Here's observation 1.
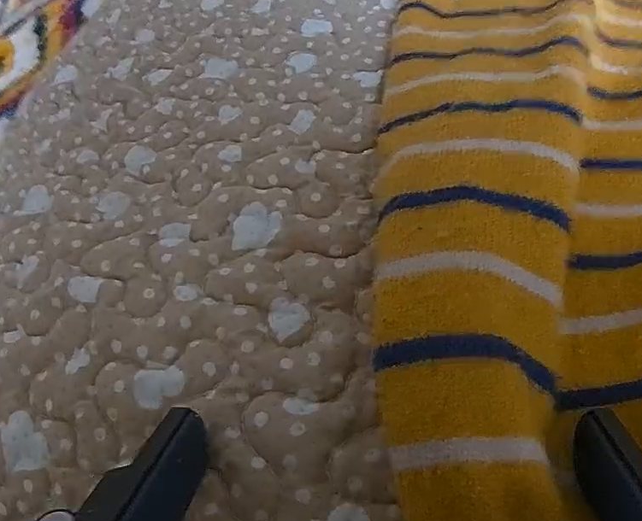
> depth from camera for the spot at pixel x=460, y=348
Approximately 10 centimeters
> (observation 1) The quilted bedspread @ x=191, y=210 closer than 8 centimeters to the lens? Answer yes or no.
No
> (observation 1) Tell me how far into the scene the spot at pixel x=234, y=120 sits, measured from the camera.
Approximately 19 centimeters
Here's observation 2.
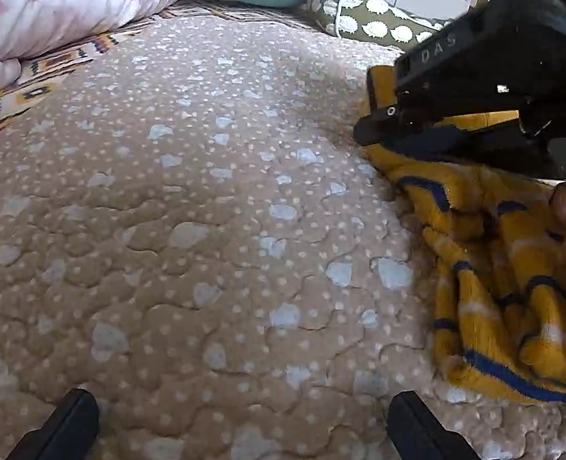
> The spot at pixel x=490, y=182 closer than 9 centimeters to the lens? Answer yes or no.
No
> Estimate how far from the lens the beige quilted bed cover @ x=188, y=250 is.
Approximately 14 centimeters
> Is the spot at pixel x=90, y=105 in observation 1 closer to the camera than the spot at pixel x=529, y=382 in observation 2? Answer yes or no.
No
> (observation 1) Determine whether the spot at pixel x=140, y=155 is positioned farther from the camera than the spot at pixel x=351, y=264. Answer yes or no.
Yes
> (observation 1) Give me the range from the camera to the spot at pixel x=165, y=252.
Approximately 16 centimeters
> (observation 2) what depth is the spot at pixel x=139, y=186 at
Approximately 17 centimeters
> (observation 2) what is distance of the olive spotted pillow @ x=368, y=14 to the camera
Approximately 53 centimeters
